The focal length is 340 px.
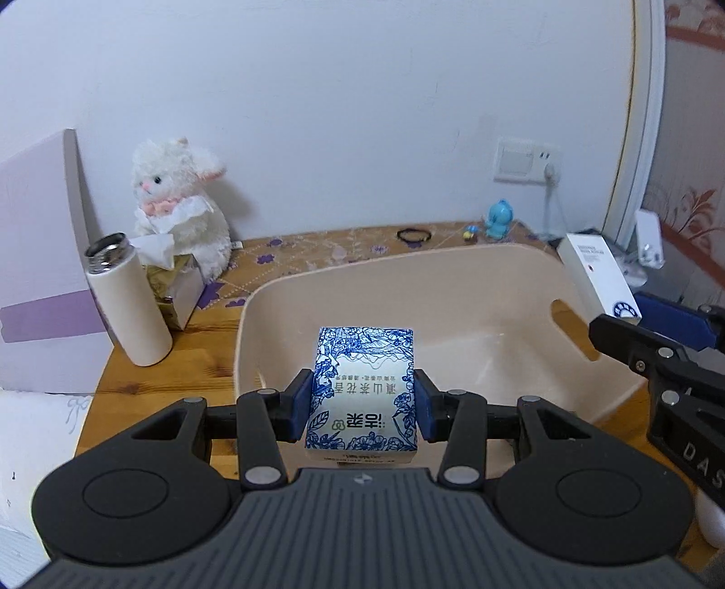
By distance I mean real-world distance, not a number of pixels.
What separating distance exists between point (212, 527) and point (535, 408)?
0.087 metres

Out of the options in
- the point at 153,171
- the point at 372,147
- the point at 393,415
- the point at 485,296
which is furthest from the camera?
the point at 372,147

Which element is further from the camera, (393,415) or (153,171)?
(153,171)

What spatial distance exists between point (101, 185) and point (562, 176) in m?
0.928

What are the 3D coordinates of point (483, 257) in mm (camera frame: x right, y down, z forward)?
(119, -38, 320)

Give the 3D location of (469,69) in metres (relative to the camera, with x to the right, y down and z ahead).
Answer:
(0.182, -0.387, 0.464)

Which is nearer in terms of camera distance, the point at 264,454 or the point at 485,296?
the point at 264,454

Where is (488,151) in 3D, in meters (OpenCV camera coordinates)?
(0.235, -0.271, 0.564)

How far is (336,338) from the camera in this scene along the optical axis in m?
0.153

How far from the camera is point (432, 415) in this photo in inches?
4.07

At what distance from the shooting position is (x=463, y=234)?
55.5 centimetres

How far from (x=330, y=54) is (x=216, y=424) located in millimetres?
526

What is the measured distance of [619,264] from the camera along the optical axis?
564 mm

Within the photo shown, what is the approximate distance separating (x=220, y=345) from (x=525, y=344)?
1.149ft

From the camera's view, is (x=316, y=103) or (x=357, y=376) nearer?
(x=357, y=376)

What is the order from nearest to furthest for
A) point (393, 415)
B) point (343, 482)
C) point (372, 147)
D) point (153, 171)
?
point (343, 482)
point (393, 415)
point (153, 171)
point (372, 147)

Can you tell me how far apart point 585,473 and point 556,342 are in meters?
0.293

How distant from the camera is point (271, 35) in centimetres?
38.4

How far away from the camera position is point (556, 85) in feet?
1.611

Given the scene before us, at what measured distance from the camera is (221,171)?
0.424 meters

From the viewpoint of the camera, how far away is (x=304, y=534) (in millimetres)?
44

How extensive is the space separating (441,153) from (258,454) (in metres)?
0.588

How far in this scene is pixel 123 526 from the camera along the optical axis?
0.036 meters
